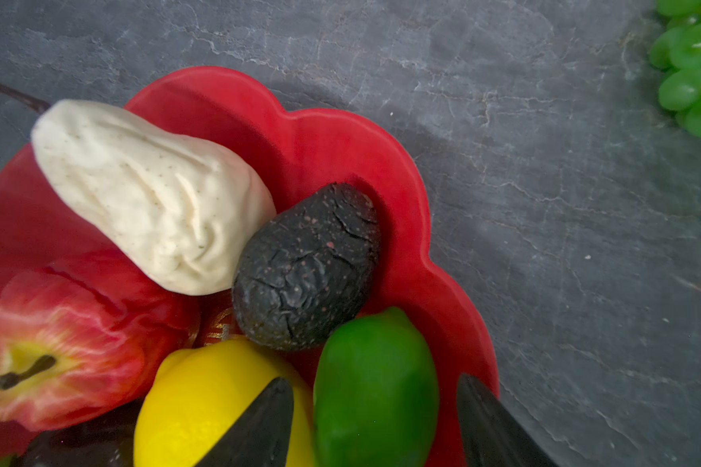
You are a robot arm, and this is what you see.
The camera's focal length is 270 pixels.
(1) Direction check: does moving the yellow lemon near <210, 381> to the red apple near <94, 325> mean going left or right in the image?
Solution: Left.
(2) Of the dark avocado near <308, 262> and the fruit bowl near <308, 148>, which one is farther from the gripper's fingertips?
Solution: The fruit bowl.
(3) Which direction on screen, down or up, brings the yellow lemon near <210, 381> to the dark avocado near <308, 262>?
Solution: Up.
(4) If the robot picked up the fruit bowl near <308, 148>, which way would it have to carry it in the image to reach the red apple near <94, 325>, down or up?
Solution: Down.
